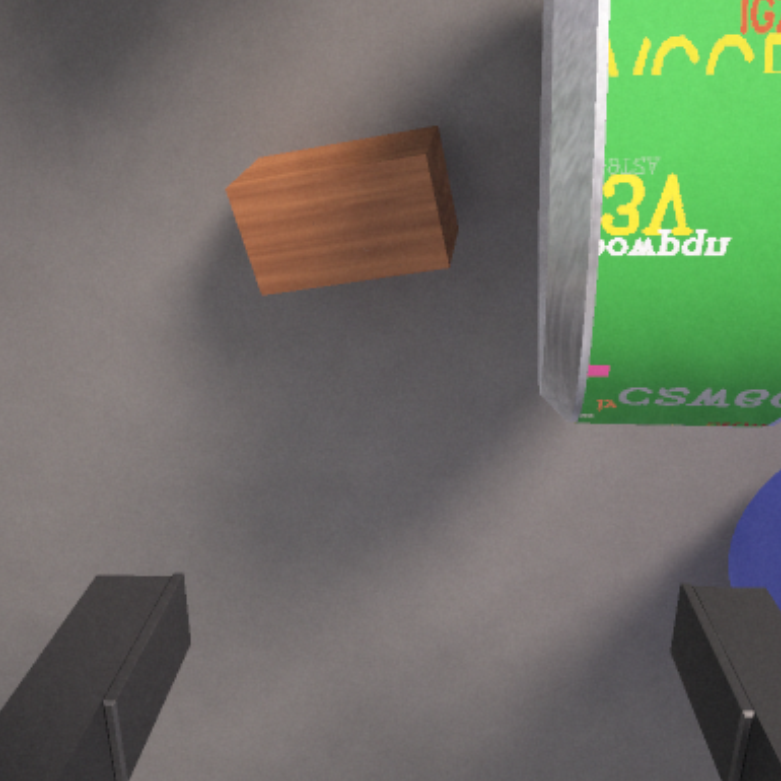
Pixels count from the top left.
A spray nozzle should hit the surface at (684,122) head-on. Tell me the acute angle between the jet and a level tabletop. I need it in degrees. 75 deg
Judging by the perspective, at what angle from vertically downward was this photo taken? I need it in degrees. 34 deg
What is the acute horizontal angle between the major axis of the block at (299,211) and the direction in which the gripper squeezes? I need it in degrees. 13 deg
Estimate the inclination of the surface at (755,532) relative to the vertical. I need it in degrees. 3 deg
